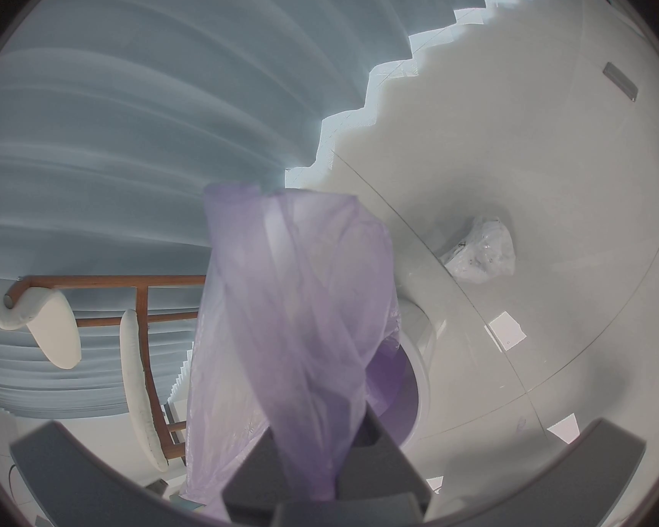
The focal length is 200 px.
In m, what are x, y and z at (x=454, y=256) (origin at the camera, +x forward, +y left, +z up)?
(0.302, -0.211, 0.013)

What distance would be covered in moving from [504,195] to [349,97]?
43.8cm

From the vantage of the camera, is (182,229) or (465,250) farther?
(182,229)

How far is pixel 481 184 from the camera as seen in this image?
11.76 inches

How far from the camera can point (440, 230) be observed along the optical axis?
34.6 cm

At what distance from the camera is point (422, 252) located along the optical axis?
1.199 ft

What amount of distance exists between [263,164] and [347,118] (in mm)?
272

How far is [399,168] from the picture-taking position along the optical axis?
0.403 metres

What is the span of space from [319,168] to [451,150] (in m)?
0.352

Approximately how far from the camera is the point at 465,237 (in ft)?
0.962

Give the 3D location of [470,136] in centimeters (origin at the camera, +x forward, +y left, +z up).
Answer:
(30.5, -28.4, 25.7)

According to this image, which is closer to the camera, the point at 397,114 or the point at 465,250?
the point at 465,250

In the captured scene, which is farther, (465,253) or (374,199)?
(374,199)

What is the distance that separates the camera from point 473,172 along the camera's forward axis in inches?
12.09

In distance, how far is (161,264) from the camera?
50.9 cm

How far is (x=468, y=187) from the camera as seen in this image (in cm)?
31.4

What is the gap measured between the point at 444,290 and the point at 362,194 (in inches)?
11.18

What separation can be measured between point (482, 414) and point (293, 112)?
0.765 meters

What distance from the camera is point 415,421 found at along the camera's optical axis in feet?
0.497

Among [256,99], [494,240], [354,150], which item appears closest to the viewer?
[494,240]

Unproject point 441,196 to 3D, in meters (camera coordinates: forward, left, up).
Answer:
(0.347, -0.219, 0.131)

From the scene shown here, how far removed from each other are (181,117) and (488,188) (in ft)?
2.057

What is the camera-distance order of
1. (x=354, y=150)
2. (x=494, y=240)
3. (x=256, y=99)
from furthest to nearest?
1. (x=354, y=150)
2. (x=256, y=99)
3. (x=494, y=240)
